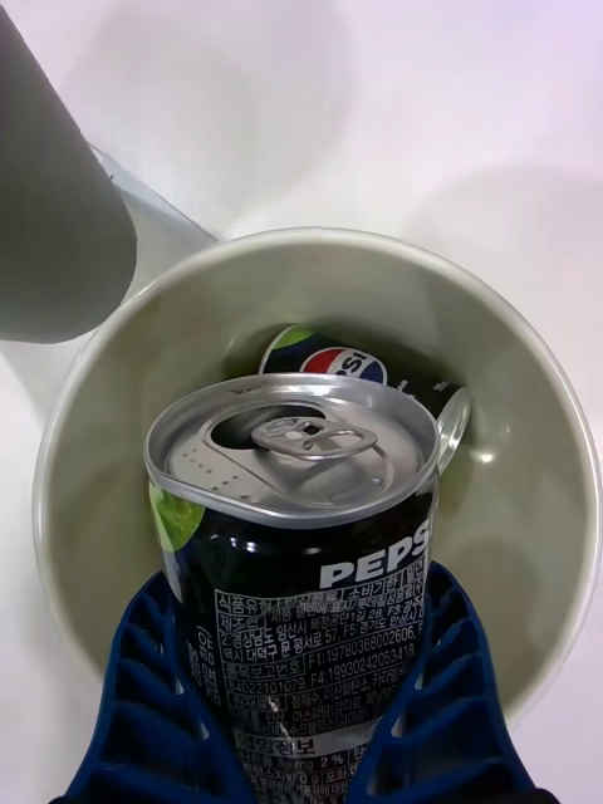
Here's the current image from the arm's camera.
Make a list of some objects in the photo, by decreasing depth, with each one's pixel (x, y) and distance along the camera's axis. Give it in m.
gray cylinder: [68, 235], 0.293 m
beige trash bin: [516, 526], 0.233 m

